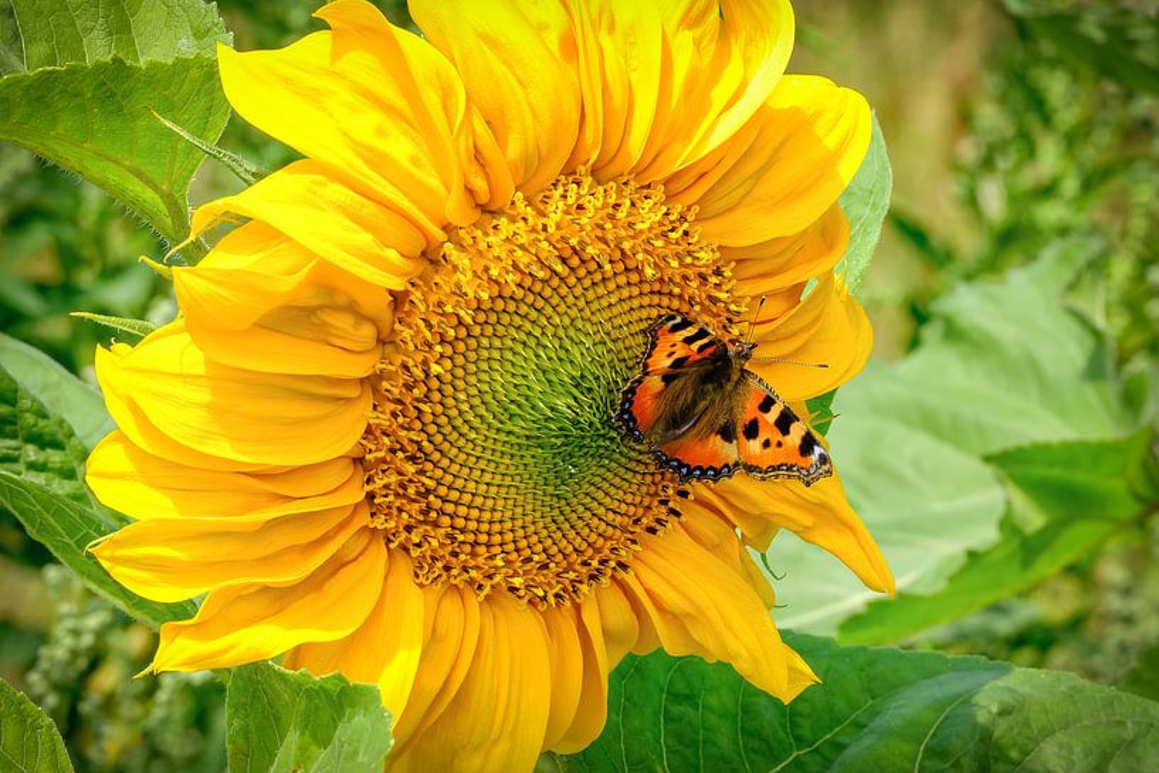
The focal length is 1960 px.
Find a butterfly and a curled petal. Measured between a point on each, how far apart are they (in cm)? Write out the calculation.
Butterfly: at (715, 410), depth ≈ 46.1 cm
Curled petal: at (213, 485), depth ≈ 42.8 cm
Gap in the image plane ≈ 11.3 cm
Depth gap = 46.1 − 42.8 = 3.3 cm
Total distance = √(gap in the image plane² + depth gap²) = √(11.3² + 3.3²) = 11.8 cm
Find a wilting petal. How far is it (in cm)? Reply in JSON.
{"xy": [227, 403], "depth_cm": 42.3}
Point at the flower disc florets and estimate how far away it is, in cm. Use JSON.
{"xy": [532, 392], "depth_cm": 46.7}
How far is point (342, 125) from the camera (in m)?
0.421
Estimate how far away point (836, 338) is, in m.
0.490
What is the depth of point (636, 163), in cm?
46.9
